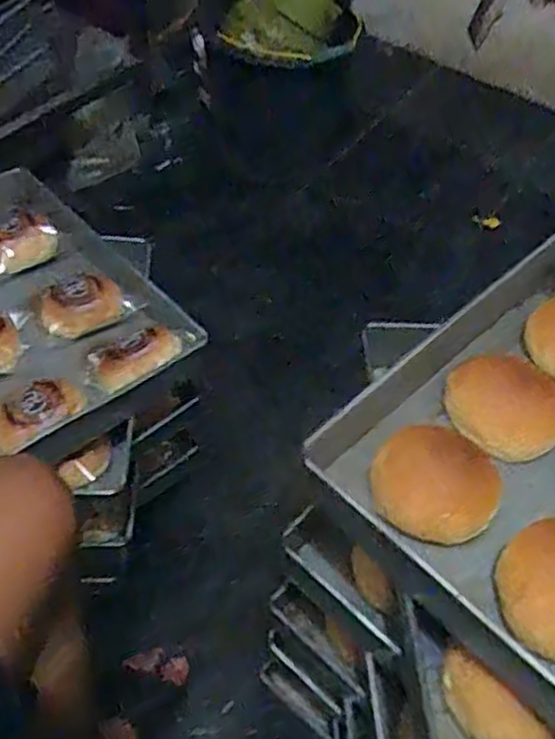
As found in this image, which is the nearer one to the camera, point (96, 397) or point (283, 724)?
point (96, 397)

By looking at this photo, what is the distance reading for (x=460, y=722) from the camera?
49.9 centimetres

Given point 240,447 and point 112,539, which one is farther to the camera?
point 240,447

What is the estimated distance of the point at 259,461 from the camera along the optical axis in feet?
3.31

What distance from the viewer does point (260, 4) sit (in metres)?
1.34

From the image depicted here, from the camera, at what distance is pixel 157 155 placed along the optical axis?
154.4 cm

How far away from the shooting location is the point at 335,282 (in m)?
1.50

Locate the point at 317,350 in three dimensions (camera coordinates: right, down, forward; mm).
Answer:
(60, -27, 1024)

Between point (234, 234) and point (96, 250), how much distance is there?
2.037ft

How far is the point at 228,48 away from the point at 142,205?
1.230 ft

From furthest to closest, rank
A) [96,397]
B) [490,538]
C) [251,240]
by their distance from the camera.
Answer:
[251,240] > [96,397] > [490,538]

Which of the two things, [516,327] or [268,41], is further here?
[268,41]

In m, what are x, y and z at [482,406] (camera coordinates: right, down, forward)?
(0.175, 0.031, 0.587)

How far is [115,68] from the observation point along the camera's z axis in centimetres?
137.6

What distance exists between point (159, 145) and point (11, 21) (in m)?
0.49

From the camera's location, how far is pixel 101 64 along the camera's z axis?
1360mm

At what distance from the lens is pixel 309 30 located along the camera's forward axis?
142.3cm

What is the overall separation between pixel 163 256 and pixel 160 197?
134 millimetres

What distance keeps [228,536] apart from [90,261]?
42.5 cm

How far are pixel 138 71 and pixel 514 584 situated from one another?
4.203 feet

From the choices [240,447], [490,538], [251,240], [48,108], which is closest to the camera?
[490,538]

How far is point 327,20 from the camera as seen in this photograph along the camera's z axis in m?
1.43

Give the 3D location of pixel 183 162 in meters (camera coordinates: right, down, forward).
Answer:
(-0.213, -0.472, 1.590)
